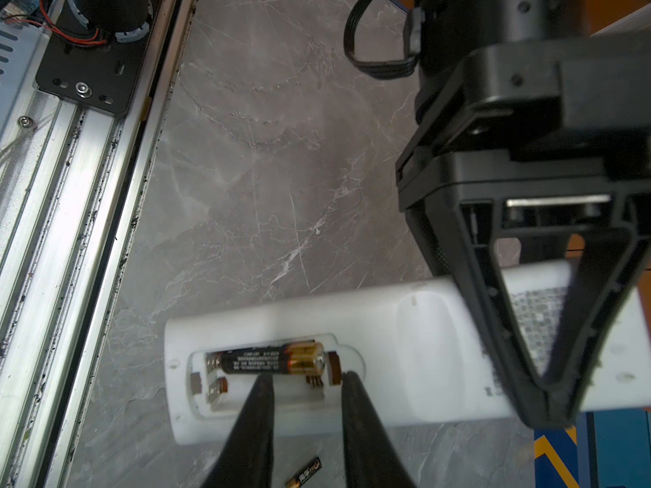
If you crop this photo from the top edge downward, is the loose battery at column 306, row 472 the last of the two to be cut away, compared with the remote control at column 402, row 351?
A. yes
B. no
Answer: A
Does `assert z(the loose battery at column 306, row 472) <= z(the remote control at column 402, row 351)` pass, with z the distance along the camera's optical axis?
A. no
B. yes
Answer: A
